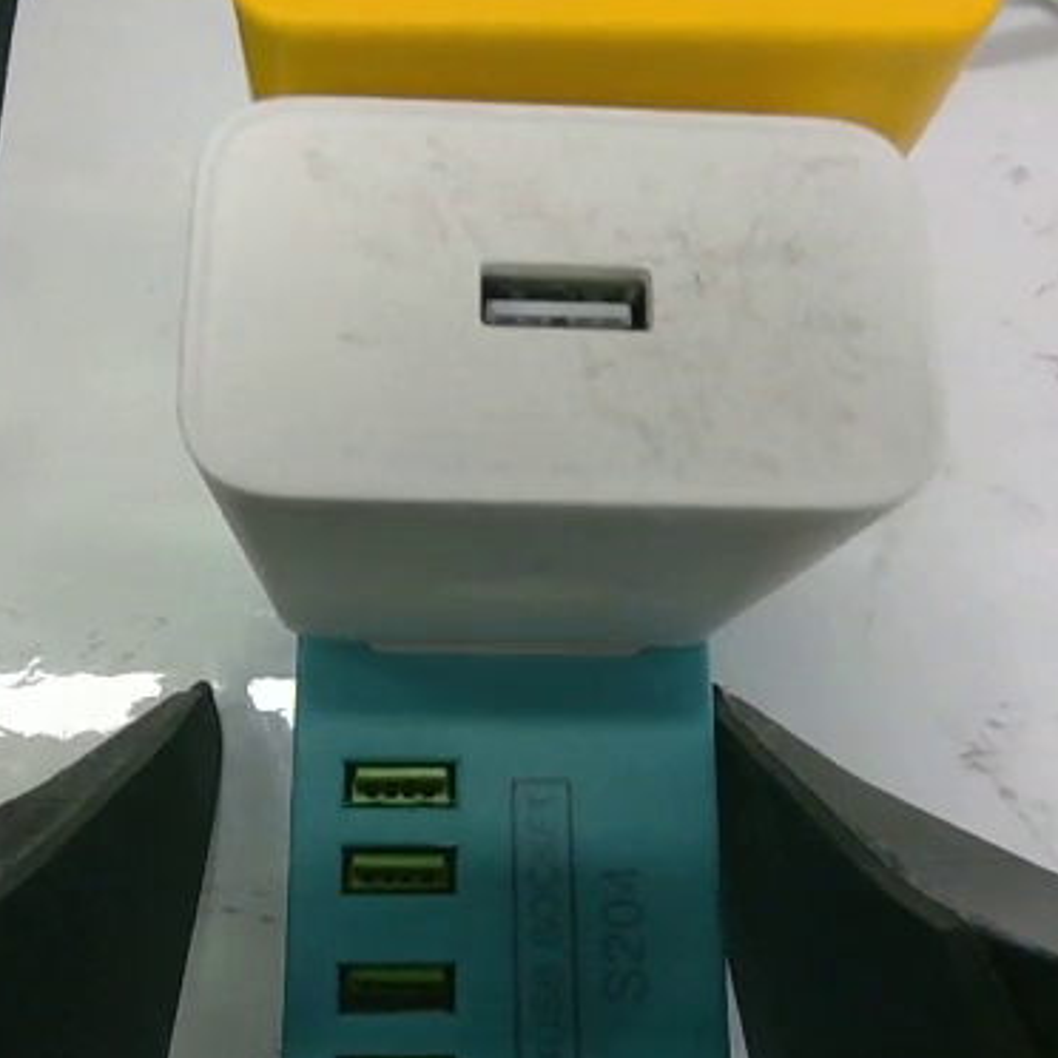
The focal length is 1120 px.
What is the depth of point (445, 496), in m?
0.075
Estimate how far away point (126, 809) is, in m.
0.111
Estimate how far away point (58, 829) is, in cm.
9.9
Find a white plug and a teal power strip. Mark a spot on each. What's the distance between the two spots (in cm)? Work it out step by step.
White plug: pixel (544, 373), depth ~ 7.7 cm
Teal power strip: pixel (507, 1056), depth ~ 11.8 cm
Offset across the image ~ 6.5 cm
Depth offset = 11.8 - 7.7 = 4.1 cm
Distance = sqrt(offset across the image**2 + depth offset**2) = sqrt(6.5**2 + 4.1**2) = 7.7 cm
